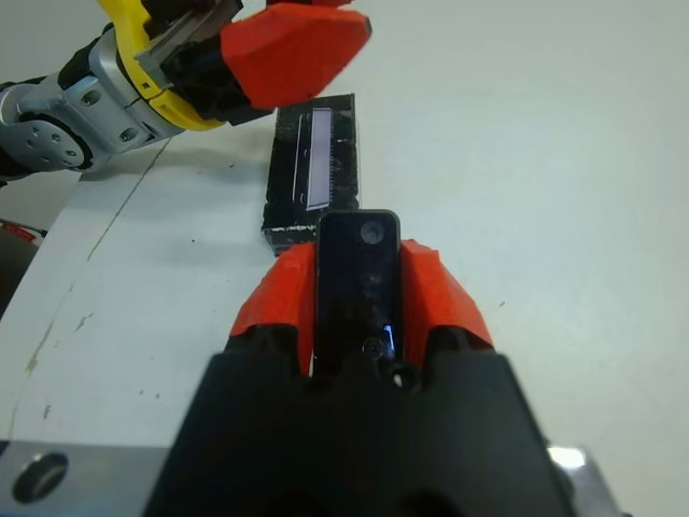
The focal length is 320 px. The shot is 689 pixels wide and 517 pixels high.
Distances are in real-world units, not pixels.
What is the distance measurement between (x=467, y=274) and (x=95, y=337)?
207 mm

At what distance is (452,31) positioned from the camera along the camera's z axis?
0.294 metres

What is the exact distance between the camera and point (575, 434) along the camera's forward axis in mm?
134

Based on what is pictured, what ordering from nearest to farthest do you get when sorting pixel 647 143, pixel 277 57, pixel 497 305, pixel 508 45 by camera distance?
1. pixel 277 57
2. pixel 497 305
3. pixel 647 143
4. pixel 508 45

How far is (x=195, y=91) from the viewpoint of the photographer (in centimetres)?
15.6

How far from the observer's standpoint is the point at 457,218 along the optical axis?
0.631ft

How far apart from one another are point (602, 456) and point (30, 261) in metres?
0.350

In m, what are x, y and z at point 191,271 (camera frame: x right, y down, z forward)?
(-0.098, -0.004, 0.192)

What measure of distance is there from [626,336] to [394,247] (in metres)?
0.128

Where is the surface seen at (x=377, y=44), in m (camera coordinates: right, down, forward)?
(0.020, -0.215, 0.293)

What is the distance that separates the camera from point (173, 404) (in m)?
0.155

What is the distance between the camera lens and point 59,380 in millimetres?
165

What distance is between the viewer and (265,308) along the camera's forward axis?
0.079m

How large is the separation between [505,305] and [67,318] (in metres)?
0.243

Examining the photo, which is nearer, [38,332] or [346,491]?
[346,491]

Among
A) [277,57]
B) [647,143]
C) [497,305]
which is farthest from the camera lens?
[647,143]

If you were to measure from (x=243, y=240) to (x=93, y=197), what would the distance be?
129mm

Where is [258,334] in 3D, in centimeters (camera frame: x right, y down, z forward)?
(-2.1, 1.2, 7.2)

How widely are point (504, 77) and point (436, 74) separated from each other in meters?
0.053

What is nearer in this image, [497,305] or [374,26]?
[497,305]

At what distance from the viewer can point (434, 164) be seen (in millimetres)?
215

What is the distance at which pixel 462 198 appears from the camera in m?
0.199
